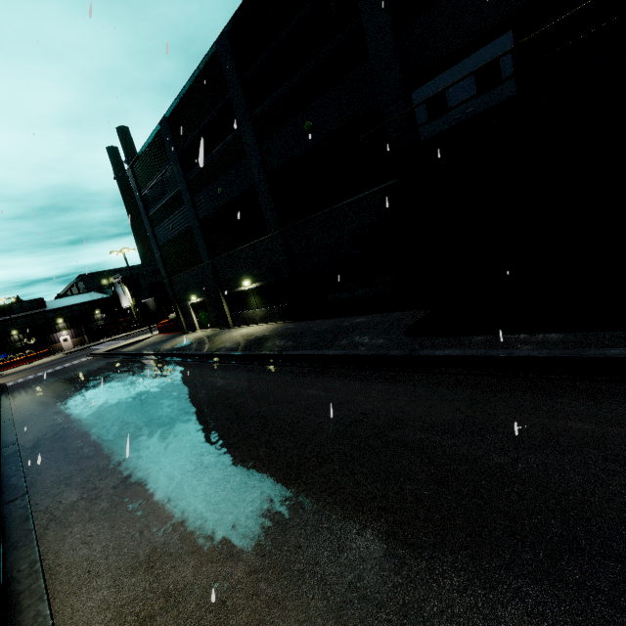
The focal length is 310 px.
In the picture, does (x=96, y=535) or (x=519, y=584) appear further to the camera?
(x=96, y=535)

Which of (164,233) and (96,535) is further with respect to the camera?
(164,233)

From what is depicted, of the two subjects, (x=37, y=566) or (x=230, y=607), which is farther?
(x=37, y=566)

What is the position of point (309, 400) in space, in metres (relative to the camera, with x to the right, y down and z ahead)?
(-0.08, 2.01, 7.19)

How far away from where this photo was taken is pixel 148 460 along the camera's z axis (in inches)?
254

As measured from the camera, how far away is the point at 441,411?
531 cm

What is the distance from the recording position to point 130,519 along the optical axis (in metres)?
4.70

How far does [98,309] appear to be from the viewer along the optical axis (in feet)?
200

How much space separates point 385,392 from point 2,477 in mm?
9176

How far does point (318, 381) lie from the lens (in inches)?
322

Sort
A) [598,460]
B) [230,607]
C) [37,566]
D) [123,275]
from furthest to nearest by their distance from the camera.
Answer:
[123,275]
[37,566]
[598,460]
[230,607]

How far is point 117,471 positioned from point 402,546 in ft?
19.1

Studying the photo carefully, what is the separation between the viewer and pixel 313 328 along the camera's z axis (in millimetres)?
14898

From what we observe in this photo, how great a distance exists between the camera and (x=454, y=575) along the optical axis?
9.02 ft

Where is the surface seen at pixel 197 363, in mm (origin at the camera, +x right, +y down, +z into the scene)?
(-5451, 2369, 14719)

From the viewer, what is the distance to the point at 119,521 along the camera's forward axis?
4.72 m

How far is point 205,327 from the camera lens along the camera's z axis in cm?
2670

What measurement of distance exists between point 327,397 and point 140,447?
4.42m

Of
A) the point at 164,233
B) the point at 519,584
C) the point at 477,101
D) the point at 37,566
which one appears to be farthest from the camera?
the point at 164,233

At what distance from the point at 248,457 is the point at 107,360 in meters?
25.5

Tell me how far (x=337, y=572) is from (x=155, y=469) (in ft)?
14.4

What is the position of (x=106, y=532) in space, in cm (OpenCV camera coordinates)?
(-302, 320, 457)

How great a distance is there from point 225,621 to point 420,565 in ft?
6.13
